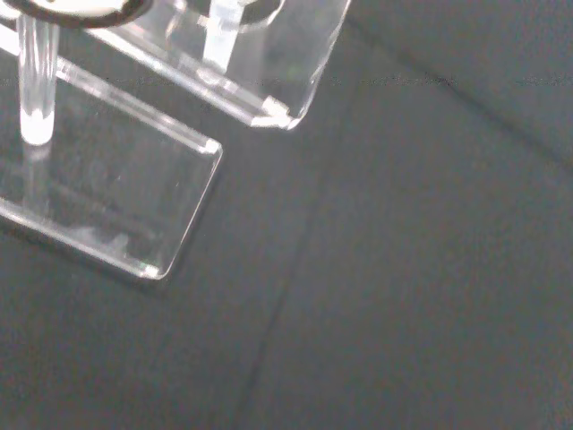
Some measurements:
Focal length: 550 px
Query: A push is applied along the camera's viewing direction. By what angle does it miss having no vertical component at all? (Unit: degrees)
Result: 60 deg
